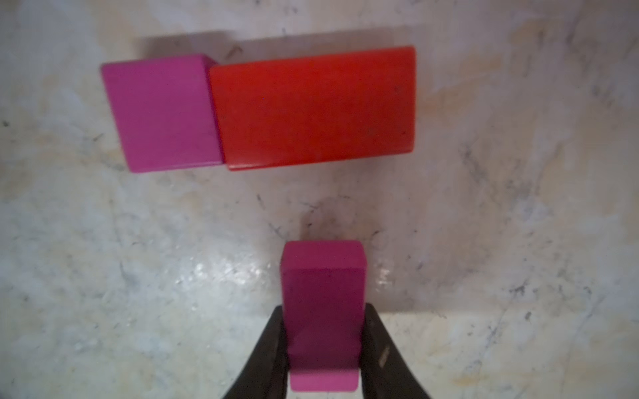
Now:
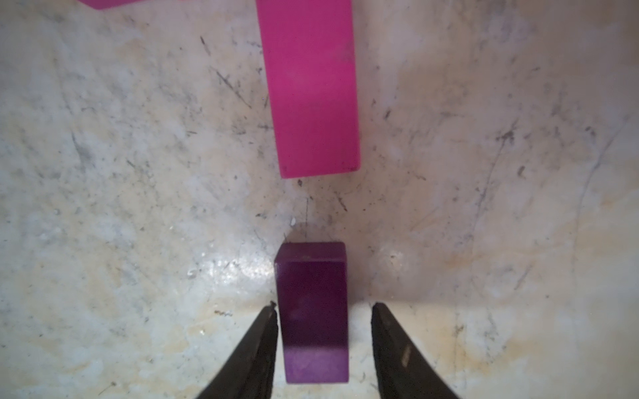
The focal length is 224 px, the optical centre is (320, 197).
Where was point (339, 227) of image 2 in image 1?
hidden
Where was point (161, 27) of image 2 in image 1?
[220, 183]
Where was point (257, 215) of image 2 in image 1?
hidden
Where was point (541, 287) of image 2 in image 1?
out of view
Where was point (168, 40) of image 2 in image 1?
[225, 194]
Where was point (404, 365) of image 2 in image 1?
on the gripper
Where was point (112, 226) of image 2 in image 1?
[149, 340]
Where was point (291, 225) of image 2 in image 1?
hidden
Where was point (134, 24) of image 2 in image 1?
[194, 178]
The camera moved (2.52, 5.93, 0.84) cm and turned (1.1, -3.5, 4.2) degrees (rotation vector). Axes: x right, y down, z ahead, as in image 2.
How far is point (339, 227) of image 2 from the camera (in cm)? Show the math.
Same point in image 1: hidden, so can't triangulate
Depth ≈ 10.1 cm
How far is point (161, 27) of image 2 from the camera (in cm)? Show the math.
Same point in image 1: (220, 183)
Lens distortion: small, but non-square pixels can throw off triangulation
Depth ≈ 8.4 cm
